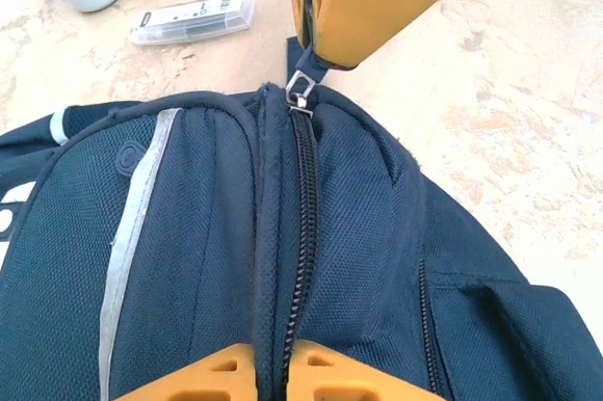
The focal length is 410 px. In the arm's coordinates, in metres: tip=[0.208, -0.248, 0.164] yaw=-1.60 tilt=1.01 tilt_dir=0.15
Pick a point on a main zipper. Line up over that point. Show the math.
Main zipper: at (296, 236)
Spot straight below the gripper: (275, 366)
Offset right in the picture ≈ 0.007 m
Offset up in the picture ≈ 0.028 m
Picture right, in the arm's axes = (cos(yaw), sin(yaw)) = (cos(-1.60), sin(-1.60)) = (-0.029, -1.000)
Picture up, in the arm's axes = (-sin(yaw), cos(yaw)) = (1.000, -0.029)
Move = offset right × picture right + offset up × picture up = 0.007 × (-0.029, -1.000) + 0.028 × (1.000, -0.029) = (0.028, -0.008) m
Target = tip + move = (0.208, -0.248) + (0.028, -0.008) = (0.236, -0.256) m
Length of the move = √(0.028² + (-0.008)²) = 0.029 m
Lined up already (within 0.02 m)? 0.029 ≥ 0.02, so no
